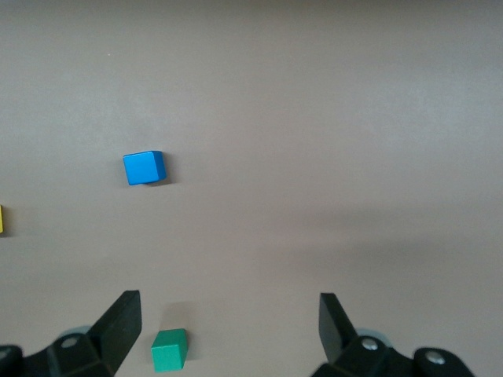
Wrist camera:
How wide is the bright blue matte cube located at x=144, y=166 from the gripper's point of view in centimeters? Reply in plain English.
roughly 6.1 centimeters
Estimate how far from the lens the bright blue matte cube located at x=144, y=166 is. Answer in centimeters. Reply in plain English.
Maybe 48.3 centimeters.
